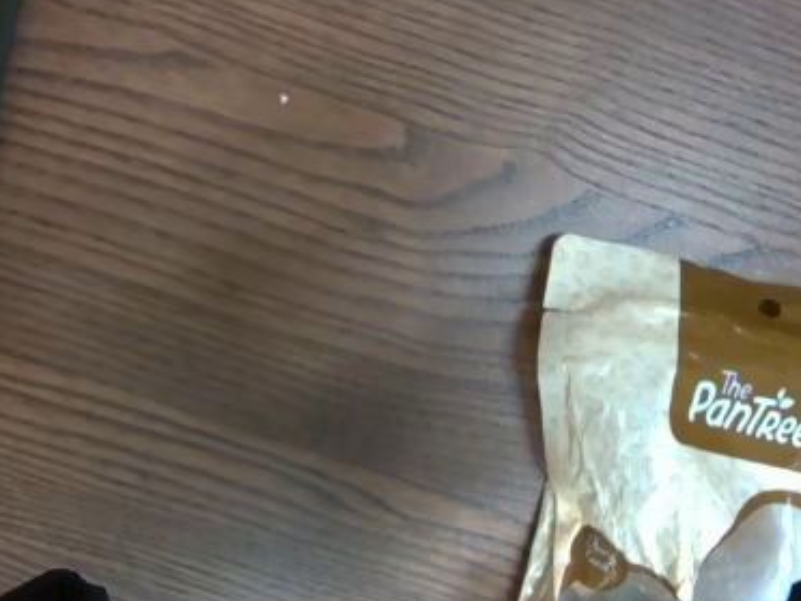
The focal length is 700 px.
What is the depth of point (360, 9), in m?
0.238
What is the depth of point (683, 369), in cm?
22.1
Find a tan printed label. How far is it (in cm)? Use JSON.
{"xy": [771, 360], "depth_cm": 22.9}
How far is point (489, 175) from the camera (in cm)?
24.6
